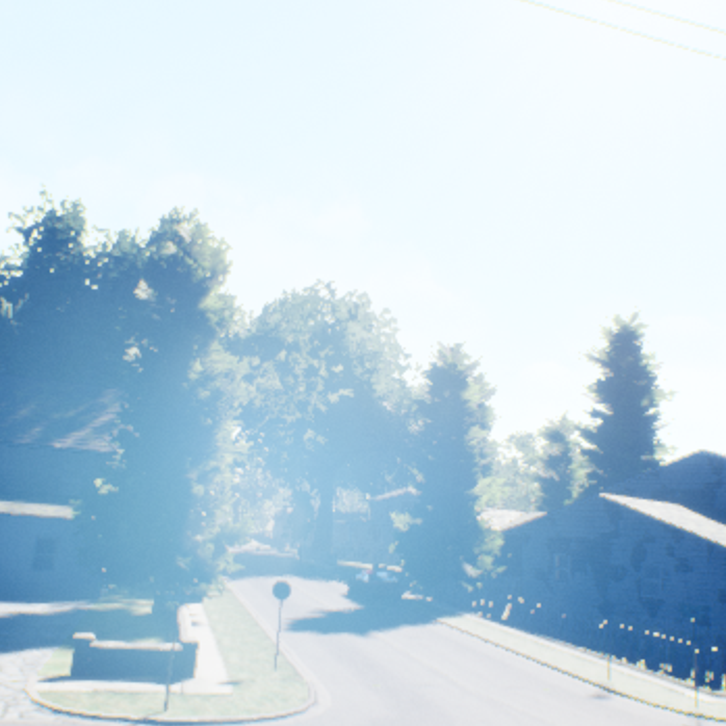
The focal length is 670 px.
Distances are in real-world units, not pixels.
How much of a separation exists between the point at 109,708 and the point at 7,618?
470 inches

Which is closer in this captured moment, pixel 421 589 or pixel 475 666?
pixel 475 666

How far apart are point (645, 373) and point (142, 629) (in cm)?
5257

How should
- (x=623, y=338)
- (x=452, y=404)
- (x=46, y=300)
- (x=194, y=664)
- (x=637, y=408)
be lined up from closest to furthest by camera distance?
1. (x=194, y=664)
2. (x=452, y=404)
3. (x=46, y=300)
4. (x=637, y=408)
5. (x=623, y=338)

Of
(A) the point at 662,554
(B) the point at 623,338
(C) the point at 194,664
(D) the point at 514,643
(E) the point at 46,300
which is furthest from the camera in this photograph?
(B) the point at 623,338

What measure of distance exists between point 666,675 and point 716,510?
20554 millimetres

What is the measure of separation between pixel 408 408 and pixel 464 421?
29.1 metres

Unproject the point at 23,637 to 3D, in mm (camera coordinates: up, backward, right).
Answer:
(-8324, -19225, -10213)

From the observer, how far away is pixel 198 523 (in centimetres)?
2503

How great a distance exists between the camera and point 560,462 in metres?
71.7

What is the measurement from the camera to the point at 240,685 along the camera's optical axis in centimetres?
1547

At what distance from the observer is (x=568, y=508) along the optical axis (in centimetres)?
3495

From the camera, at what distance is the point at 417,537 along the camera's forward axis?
127 ft

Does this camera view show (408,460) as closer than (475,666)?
No

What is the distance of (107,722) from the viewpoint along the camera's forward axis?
12118 mm

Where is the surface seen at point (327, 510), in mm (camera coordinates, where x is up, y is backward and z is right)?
(-17674, -77383, -4244)

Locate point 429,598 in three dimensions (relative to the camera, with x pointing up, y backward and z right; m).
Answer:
(-14.70, -40.67, 4.08)

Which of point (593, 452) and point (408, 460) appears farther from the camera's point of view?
point (408, 460)

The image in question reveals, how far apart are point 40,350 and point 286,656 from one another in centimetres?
3422

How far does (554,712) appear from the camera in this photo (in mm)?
15868

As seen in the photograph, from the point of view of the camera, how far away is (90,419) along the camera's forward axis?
37.1m

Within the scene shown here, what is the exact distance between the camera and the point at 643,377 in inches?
2461

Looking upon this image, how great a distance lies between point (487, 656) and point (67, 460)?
929 inches
